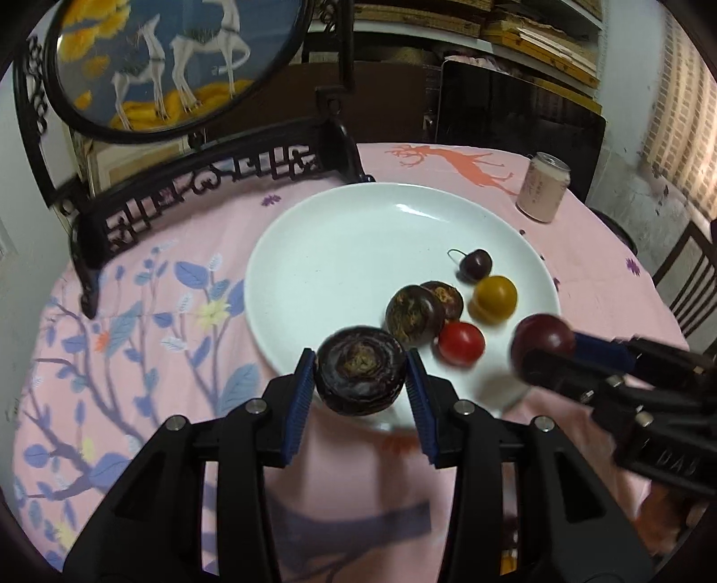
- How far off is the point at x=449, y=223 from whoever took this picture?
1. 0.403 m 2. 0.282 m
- 2. 0.282 m
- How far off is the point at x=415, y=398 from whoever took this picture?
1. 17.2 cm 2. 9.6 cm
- 2. 9.6 cm
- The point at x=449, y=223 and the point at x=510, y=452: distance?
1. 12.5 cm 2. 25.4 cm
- 2. 25.4 cm
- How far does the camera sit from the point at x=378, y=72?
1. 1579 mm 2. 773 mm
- 2. 773 mm
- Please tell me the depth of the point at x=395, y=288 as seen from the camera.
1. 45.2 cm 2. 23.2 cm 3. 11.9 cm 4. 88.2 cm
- 2. 23.2 cm
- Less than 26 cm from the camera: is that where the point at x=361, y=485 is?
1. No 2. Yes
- 2. Yes
